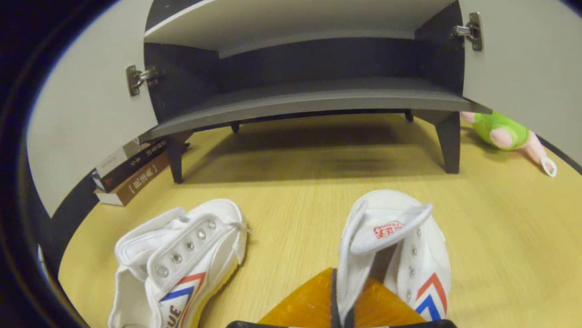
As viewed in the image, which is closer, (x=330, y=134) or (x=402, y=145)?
(x=402, y=145)

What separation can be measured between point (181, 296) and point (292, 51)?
20.11 inches

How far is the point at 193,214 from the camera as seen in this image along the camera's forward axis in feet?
0.659

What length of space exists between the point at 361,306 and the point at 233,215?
0.161 m

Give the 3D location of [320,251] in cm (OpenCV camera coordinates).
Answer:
(2.5, 9.4, 18.8)

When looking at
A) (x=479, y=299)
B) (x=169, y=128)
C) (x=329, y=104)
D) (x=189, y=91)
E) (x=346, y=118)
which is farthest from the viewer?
(x=346, y=118)

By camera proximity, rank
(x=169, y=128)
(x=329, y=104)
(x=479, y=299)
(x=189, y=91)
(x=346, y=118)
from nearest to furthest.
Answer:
(x=479, y=299) < (x=329, y=104) < (x=169, y=128) < (x=189, y=91) < (x=346, y=118)

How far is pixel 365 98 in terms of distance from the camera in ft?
0.650

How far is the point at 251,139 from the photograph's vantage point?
1.608ft

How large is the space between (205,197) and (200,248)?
0.176 metres

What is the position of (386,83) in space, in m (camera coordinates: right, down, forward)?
(0.135, -0.143, 0.279)

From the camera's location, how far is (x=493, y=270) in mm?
104

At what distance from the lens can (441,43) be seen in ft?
0.735

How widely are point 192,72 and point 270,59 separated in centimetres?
18.2

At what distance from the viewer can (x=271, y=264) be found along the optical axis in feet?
0.605

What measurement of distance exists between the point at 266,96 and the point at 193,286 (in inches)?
10.43

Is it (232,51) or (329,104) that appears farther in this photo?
(232,51)

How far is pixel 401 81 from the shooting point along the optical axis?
0.971 ft

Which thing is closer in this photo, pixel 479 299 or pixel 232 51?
pixel 479 299

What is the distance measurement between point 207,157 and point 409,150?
1.336 feet

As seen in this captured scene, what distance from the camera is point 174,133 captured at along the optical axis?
318 millimetres

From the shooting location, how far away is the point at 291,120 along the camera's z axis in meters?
0.577

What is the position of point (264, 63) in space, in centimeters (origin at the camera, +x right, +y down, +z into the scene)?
(-7.6, -26.9, 46.0)
